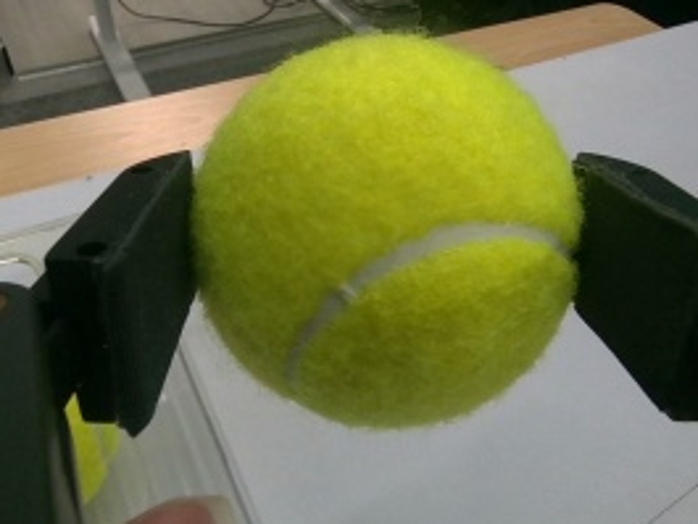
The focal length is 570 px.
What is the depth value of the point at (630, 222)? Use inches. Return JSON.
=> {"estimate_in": 3.4}
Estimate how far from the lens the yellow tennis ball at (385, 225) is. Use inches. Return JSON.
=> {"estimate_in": 2.6}
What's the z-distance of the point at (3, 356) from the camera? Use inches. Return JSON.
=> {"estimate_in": 2.5}
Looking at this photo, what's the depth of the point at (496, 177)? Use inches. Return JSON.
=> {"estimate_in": 2.8}
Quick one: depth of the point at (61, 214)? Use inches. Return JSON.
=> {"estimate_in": 12.5}
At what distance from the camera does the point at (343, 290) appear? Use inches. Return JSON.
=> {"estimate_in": 2.7}
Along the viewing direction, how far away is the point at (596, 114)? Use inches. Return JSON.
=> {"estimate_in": 17.4}
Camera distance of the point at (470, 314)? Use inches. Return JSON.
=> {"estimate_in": 2.8}
